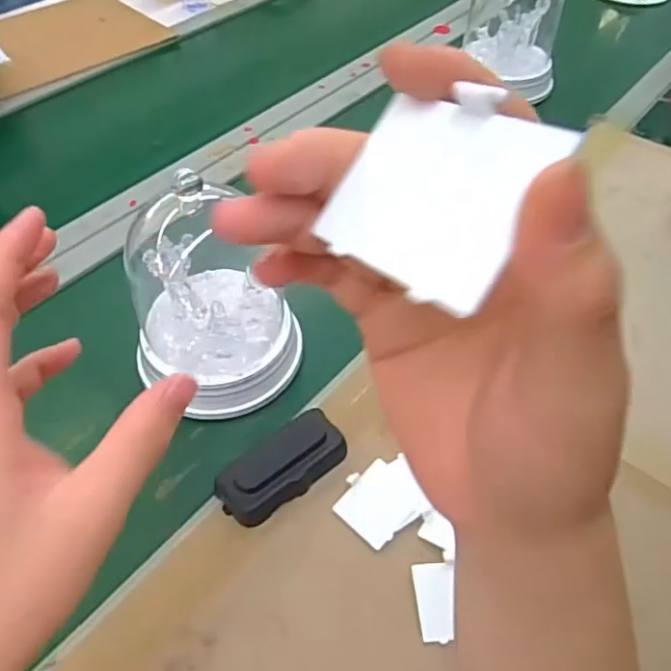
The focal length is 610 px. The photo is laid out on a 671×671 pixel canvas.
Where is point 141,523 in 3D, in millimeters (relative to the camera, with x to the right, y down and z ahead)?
(-150, 143, 476)

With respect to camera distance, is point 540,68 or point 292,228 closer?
point 292,228

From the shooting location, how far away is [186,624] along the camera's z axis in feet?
1.427

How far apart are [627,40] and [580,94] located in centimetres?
16.9

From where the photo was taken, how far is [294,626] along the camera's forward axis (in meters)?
0.433

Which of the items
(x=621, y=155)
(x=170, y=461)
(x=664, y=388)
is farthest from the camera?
(x=621, y=155)

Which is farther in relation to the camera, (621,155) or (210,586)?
(621,155)

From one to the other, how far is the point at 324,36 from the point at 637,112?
29.36 inches

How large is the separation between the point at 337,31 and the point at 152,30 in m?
0.457

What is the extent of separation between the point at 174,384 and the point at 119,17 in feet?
3.675

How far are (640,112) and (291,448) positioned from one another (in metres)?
0.745

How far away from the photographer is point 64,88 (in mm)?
970

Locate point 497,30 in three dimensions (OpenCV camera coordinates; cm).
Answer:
(23.5, -44.3, 86.3)

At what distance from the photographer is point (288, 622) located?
0.435m

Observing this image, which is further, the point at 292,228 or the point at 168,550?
the point at 168,550

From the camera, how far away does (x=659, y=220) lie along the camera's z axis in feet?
2.314

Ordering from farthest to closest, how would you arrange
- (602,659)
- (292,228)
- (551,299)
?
1. (602,659)
2. (292,228)
3. (551,299)

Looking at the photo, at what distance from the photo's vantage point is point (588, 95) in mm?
1594

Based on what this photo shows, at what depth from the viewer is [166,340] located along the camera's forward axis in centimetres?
55.7

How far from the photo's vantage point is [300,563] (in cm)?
46.0

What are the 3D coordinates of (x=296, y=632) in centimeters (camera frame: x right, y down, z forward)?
(-2.7, 20.0, 43.0)

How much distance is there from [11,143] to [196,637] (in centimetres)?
85.4

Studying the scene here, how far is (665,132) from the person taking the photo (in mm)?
963
